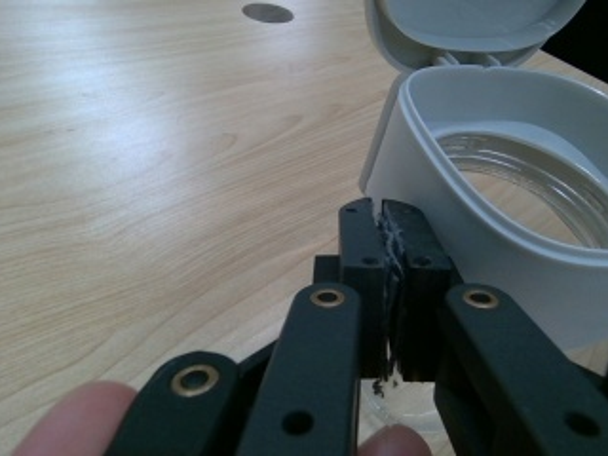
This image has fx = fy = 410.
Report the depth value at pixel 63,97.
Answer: The depth of pixel 63,97 is 26.2 centimetres.
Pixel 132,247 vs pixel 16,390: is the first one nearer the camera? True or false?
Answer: false
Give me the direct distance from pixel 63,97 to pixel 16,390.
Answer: Taking depth into account, pixel 63,97 and pixel 16,390 are 18.5 centimetres apart.
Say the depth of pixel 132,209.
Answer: Looking through the camera, pixel 132,209 is about 20.5 centimetres away.
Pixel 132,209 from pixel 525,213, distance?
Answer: The straight-line distance between pixel 132,209 and pixel 525,213 is 21.8 centimetres.
